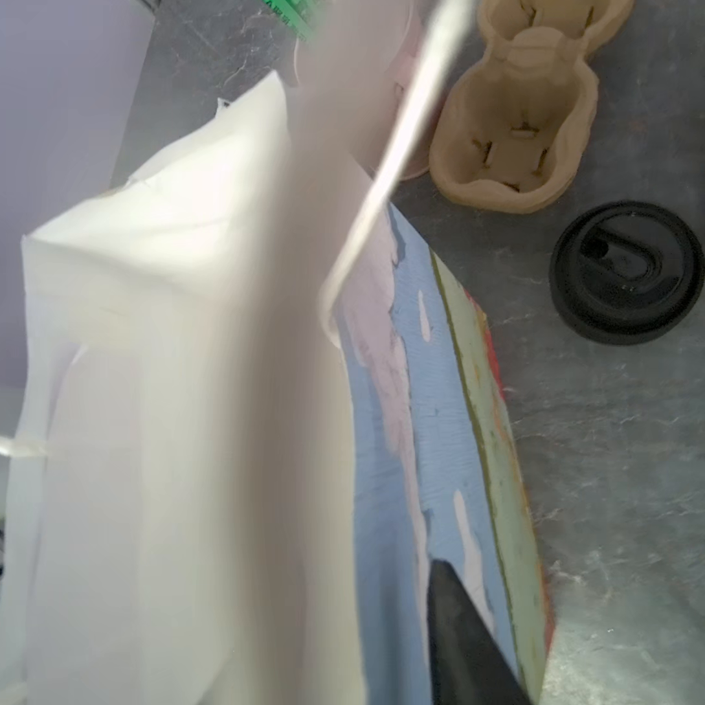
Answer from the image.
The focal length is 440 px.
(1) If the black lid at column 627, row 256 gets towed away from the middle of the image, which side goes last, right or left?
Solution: Left.
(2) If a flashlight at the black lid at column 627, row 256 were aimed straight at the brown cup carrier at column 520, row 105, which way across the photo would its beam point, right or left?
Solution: Left.
